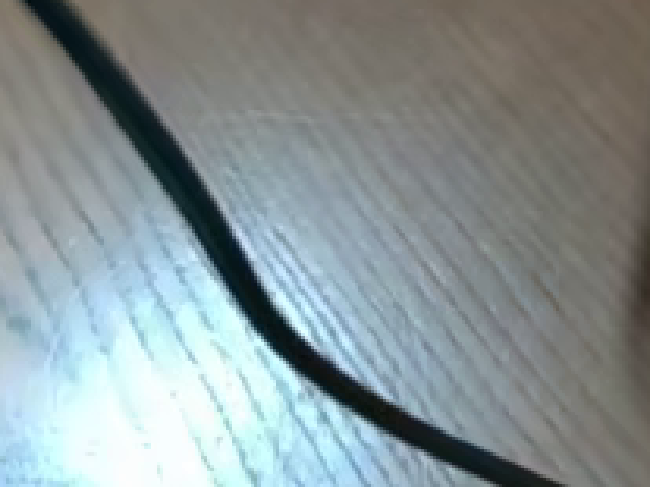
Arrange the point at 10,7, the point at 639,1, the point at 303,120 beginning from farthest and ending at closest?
the point at 10,7, the point at 303,120, the point at 639,1

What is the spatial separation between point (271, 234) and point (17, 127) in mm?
78

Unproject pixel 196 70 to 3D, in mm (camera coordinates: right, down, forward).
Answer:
(-32, -42, 244)

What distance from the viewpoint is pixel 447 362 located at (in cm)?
22.3

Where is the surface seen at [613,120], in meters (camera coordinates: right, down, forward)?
(0.057, -0.025, 0.212)

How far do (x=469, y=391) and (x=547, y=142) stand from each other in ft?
0.177

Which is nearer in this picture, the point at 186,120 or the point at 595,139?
the point at 595,139

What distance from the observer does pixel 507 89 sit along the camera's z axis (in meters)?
0.219

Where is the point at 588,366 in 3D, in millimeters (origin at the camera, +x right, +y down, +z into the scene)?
(52, 24, 213)

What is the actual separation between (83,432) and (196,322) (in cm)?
4.2

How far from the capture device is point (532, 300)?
0.712ft

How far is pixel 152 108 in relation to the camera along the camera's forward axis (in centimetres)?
24.8

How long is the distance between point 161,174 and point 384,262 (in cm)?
6.0

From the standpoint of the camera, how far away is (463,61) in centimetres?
22.3

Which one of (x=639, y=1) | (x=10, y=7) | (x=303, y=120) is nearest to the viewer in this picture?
(x=639, y=1)

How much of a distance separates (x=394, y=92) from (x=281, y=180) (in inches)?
1.29

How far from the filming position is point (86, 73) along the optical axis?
0.835ft

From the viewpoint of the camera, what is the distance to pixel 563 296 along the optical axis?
0.215m

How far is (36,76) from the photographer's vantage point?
26.0cm

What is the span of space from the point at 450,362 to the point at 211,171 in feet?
0.231

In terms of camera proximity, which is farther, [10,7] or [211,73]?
[10,7]

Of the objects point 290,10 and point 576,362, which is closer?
point 576,362

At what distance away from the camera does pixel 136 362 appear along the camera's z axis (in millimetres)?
247
